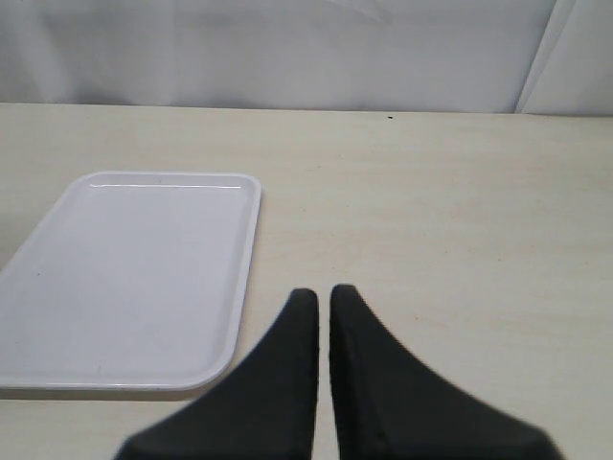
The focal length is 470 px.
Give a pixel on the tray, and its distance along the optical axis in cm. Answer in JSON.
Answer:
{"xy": [134, 277], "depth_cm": 41.0}

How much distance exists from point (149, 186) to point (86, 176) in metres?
0.069

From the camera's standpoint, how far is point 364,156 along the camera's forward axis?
59.6cm

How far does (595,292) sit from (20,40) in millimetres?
783

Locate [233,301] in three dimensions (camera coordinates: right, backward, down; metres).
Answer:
(-0.058, -0.376, 0.071)

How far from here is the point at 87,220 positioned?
0.474 m

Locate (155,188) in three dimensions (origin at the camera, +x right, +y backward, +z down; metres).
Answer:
(-0.167, -0.525, -0.026)

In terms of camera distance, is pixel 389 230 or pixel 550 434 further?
pixel 389 230

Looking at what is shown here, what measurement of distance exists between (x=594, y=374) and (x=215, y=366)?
0.878 feet

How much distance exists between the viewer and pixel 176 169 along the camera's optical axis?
1.861 feet

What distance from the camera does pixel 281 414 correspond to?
61 millimetres

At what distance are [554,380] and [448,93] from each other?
0.469m

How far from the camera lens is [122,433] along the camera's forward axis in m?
0.298

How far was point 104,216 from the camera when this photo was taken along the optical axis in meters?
0.480

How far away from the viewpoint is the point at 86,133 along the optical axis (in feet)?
2.101

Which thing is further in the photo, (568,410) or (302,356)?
(568,410)

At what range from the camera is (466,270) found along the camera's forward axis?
0.425m

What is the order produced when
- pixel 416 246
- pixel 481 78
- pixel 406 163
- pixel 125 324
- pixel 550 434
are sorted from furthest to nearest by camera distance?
pixel 481 78 > pixel 406 163 > pixel 416 246 > pixel 125 324 > pixel 550 434
